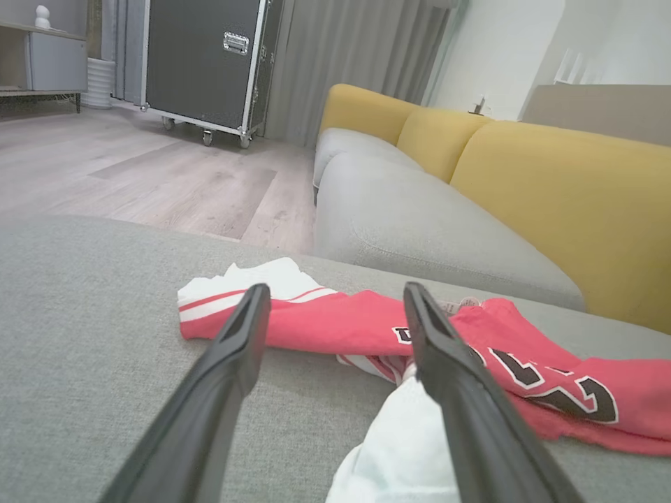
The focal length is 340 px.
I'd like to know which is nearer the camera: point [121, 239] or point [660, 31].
point [121, 239]
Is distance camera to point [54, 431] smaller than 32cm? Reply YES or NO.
YES
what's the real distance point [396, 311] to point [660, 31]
~193.0cm
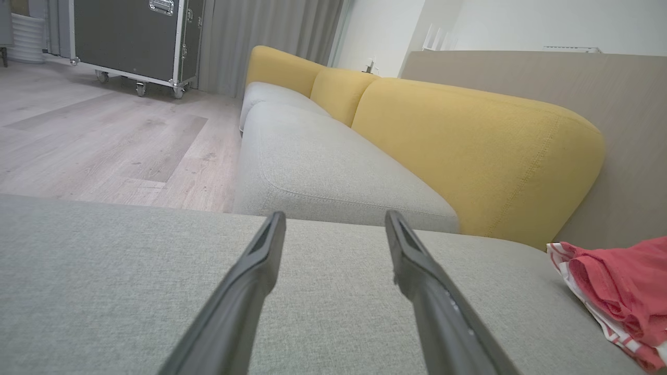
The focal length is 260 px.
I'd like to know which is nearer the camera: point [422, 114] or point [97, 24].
point [422, 114]
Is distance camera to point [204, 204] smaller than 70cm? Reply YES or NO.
NO
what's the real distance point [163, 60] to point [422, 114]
~203.8cm
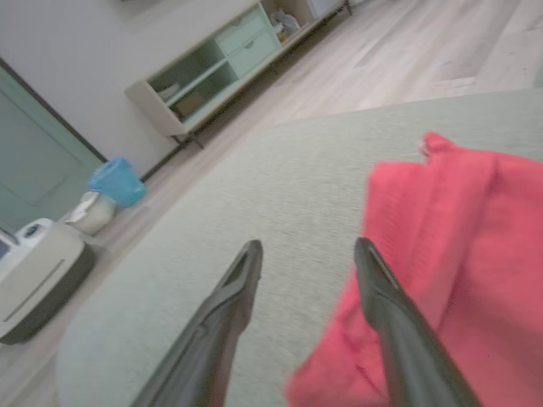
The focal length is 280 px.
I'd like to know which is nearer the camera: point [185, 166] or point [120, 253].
point [120, 253]
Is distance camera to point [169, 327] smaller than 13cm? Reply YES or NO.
NO
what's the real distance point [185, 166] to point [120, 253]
~69.2cm
